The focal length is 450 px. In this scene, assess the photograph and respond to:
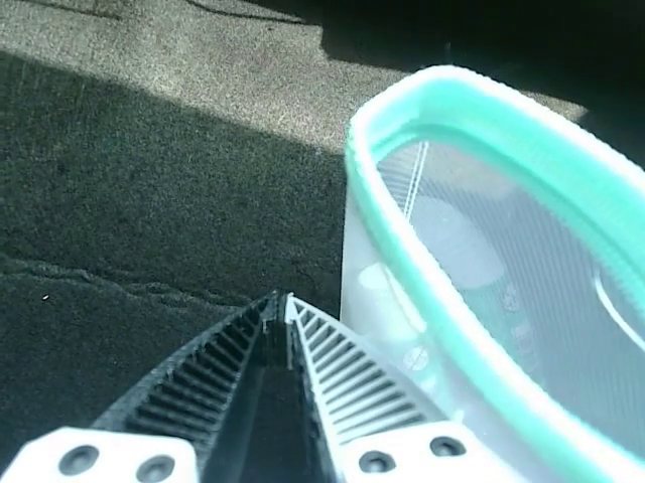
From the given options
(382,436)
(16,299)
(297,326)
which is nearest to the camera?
(382,436)

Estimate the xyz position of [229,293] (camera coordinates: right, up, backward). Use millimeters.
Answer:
(-52, -34, -273)

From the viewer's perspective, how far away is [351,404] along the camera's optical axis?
0.307 ft

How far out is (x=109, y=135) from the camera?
286 mm

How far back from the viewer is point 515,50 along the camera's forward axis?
1.062 feet

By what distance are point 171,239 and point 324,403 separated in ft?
0.682

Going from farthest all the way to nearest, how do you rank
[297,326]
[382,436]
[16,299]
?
1. [16,299]
2. [297,326]
3. [382,436]

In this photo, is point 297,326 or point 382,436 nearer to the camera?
point 382,436

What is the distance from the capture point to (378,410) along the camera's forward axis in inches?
3.65

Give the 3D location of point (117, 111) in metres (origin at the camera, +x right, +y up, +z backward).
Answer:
(-0.125, 0.079, -0.290)

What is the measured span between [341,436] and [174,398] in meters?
0.036

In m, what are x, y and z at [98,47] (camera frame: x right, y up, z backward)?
(-0.141, 0.122, -0.296)

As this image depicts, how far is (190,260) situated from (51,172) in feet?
0.329

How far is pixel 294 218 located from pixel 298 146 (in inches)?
1.92

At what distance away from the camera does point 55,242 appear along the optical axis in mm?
270

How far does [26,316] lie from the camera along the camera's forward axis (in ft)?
0.851

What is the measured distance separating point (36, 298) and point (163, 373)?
20.5cm

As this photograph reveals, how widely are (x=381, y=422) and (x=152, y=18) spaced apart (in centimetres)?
30.3

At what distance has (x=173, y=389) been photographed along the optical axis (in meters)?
0.097

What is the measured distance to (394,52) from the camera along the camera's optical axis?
315 mm

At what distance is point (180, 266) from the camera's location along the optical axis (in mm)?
274

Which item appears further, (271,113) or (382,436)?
(271,113)

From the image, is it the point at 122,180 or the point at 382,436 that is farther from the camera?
the point at 122,180
